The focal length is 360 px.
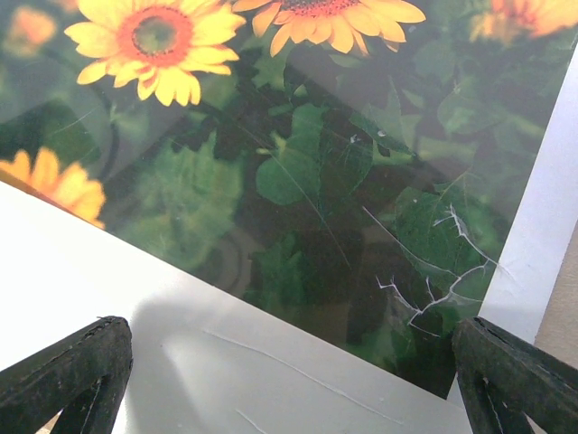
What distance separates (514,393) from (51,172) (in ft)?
0.468

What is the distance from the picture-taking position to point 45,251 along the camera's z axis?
4.41 inches

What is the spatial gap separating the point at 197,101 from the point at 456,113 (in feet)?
0.277

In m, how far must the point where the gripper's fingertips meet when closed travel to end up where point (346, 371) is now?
0.020

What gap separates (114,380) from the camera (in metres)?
0.087

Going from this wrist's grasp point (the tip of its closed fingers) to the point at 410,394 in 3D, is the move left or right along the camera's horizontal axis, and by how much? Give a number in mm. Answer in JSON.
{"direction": "right", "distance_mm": 34}

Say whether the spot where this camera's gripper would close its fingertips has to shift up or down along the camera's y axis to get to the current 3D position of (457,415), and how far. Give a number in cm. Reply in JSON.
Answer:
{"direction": "down", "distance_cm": 2.2}

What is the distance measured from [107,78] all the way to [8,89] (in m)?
0.035

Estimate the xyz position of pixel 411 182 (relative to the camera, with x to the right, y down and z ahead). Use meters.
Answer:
(0.038, -0.010, 0.109)

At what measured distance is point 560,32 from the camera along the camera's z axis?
113 mm

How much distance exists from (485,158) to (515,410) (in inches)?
2.72

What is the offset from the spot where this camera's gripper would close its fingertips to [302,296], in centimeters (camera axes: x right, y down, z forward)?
(0.3, -0.9, 1.0)

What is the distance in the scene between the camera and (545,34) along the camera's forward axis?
11.4cm

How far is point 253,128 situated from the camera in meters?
0.115

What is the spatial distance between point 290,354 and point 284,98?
0.264 ft

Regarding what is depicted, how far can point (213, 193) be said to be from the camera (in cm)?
11.3

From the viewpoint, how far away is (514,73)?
0.369 ft

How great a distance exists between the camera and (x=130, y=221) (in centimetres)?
11.3

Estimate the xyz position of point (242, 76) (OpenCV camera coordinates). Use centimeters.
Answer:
(-1.6, -4.7, 11.9)

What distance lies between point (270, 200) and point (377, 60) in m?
0.059

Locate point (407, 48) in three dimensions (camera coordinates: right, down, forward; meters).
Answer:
(0.039, -0.055, 0.116)

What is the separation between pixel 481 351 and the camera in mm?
82
